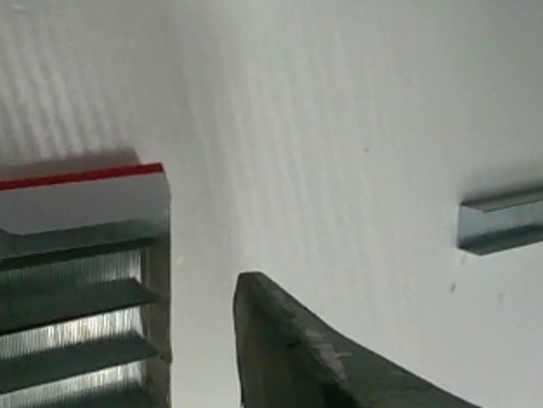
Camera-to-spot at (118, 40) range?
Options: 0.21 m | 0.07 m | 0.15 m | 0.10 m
0.15 m
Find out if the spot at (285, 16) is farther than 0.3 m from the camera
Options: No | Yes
No
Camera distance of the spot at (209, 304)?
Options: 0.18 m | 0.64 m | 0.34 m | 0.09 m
0.18 m
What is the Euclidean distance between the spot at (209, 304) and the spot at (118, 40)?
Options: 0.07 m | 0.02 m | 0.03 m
0.07 m
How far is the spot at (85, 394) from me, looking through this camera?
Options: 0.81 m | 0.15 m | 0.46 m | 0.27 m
0.15 m
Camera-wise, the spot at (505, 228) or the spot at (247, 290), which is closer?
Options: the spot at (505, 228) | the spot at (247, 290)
the spot at (247, 290)
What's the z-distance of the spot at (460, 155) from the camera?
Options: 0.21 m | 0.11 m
0.21 m
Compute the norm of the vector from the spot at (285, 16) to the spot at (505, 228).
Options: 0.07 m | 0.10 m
0.10 m
